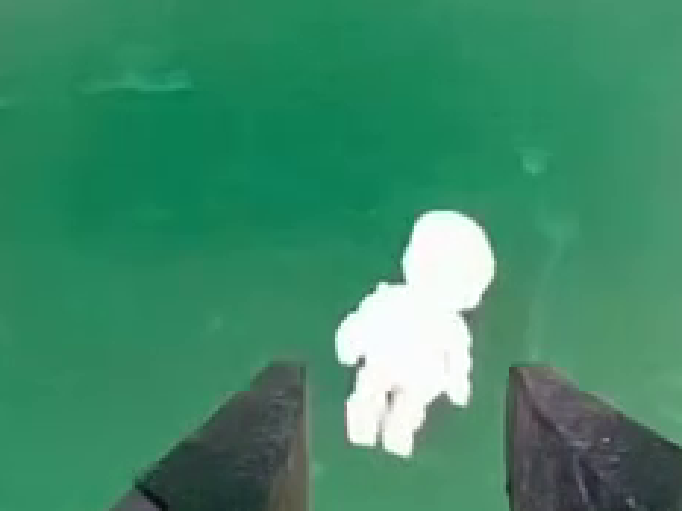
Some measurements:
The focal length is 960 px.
How far back from the lens is the small white figure trinket near (413, 356)?
14.6 cm.

Estimate depth: pixel (574, 63).
Somewhere near 13.4 cm.

Are the camera and pixel (16, 168) separated by more than 30 cm? (yes/no)
no

